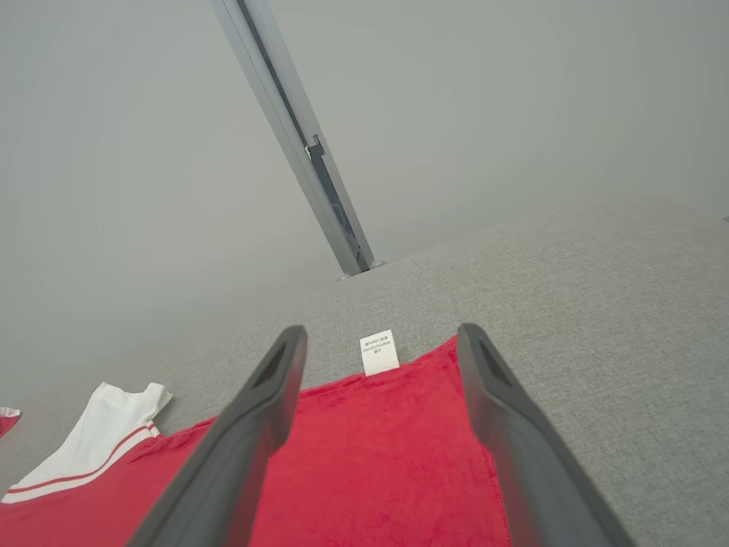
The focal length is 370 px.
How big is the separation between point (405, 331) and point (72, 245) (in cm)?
72.8

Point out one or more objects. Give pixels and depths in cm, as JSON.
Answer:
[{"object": "white label", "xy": [379, 352], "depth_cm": 26.3}]

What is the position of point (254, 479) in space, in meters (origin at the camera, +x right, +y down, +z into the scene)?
(-0.021, 0.039, 0.068)

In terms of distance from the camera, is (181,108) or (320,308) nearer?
(320,308)

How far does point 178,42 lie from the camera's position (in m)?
0.59

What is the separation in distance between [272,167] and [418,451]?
0.58m

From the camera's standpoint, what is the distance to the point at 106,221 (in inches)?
27.78

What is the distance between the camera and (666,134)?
2.064ft

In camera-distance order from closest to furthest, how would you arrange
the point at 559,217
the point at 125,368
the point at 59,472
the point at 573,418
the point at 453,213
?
the point at 573,418 < the point at 59,472 < the point at 559,217 < the point at 125,368 < the point at 453,213

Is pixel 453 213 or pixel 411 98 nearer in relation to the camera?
pixel 411 98

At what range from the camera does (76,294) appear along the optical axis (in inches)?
30.30

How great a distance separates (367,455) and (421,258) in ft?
0.87

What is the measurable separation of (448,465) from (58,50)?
0.78 meters

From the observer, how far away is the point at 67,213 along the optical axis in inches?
27.51

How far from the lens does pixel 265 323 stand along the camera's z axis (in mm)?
427

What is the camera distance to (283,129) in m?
0.65

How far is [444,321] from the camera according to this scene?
0.983 ft

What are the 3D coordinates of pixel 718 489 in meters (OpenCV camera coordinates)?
(0.155, 0.094, 0.146)
